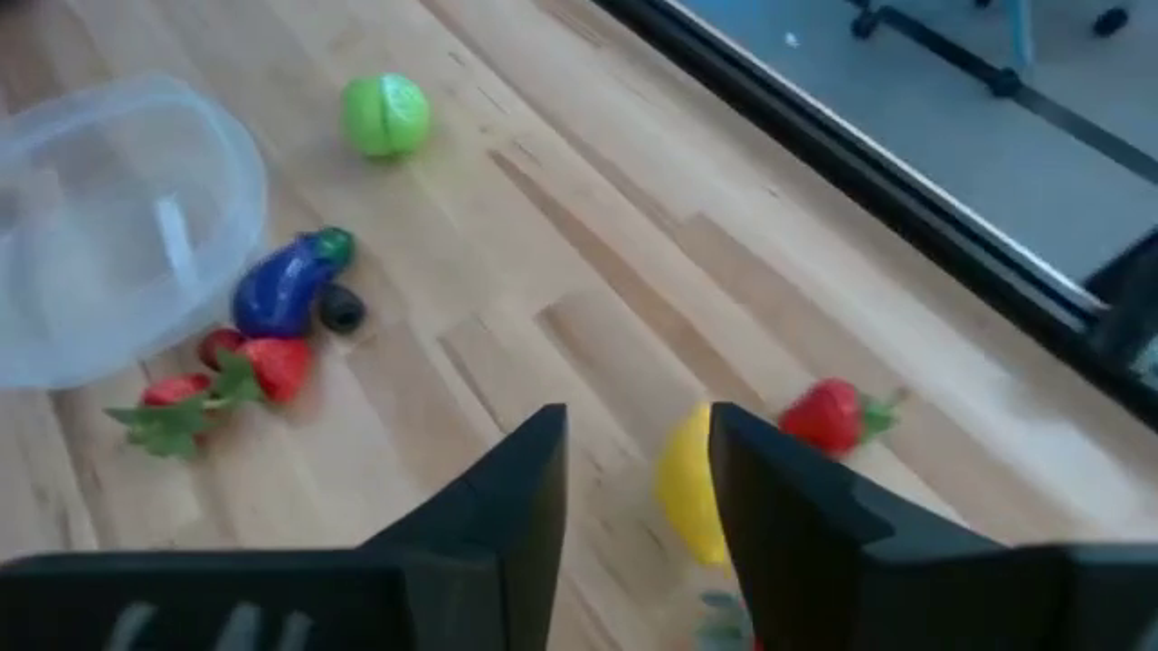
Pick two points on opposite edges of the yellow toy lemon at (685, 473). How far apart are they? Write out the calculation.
Actual size ≈ 5.6 cm
Endpoints: (680, 425), (696, 559)
Size in pixels = √((696 - 680)² + (559 - 425)²) = 135 px
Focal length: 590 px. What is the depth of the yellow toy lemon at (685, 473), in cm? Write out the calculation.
Depth = focal length · actual size / size in pixels = 590 · 5.6 / 135 = 24.5 cm
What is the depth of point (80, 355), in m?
0.31
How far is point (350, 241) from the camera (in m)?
0.32
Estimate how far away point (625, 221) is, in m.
0.34
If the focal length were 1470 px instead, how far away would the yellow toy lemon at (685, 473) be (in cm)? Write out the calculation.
Depth = focal length · actual size / size in pixels = 1470 · 5.6 / 135 = 61.0 cm
